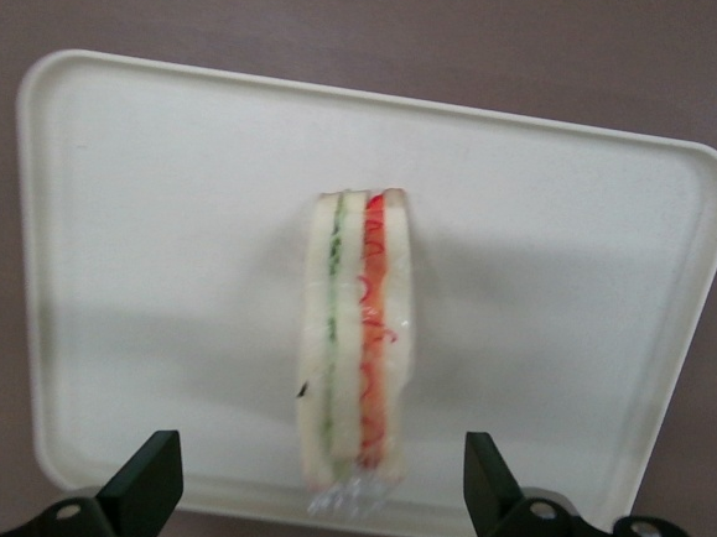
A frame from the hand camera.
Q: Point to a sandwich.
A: column 358, row 340
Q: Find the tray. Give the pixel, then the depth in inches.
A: column 150, row 229, 11 inches
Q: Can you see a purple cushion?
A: No
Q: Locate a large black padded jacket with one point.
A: No large black padded jacket in this image
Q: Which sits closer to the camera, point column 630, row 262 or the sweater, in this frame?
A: Can't see any sweater
